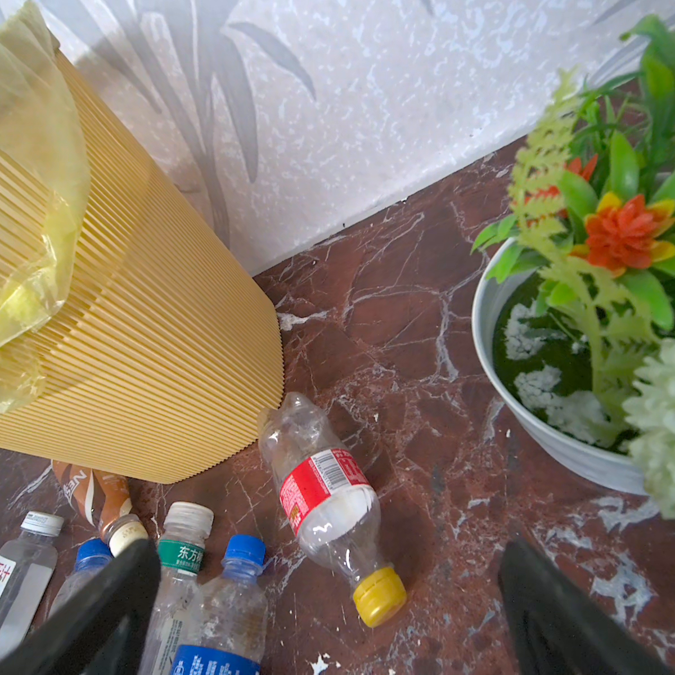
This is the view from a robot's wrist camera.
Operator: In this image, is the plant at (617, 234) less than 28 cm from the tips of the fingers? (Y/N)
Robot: Y
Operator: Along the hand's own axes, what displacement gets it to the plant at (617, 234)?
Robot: right: 9.7 cm, up: 6.1 cm, forward: 6.2 cm
